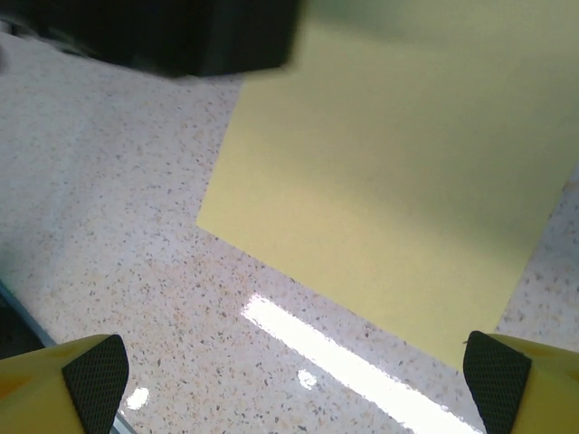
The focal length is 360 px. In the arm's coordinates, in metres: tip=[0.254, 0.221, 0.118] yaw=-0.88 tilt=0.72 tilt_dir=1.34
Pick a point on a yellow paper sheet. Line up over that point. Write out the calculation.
Yellow paper sheet: at (393, 169)
Spot straight below the gripper: (392, 301)
Gap right in the image ~ 0.004 m
Gap up in the image ~ 0.071 m
Image right, in the arm's axes = (cos(yaw), sin(yaw)) = (cos(-0.88), sin(-0.88)) = (0.637, -0.771)
Image up, in the arm's axes = (-sin(yaw), cos(yaw)) = (0.771, 0.637)
Move = gap right * image right + gap up * image up = 0.004 * (0.637, -0.771) + 0.071 * (0.771, 0.637) = (0.057, 0.042) m
New position = tip + move = (0.254, 0.221) + (0.057, 0.042) = (0.311, 0.263) m
Length of the move = sqrt(0.057**2 + 0.042**2) = 0.071 m
Lined up to begin with (within 0.02 m)? 0.071 >= 0.02, so no
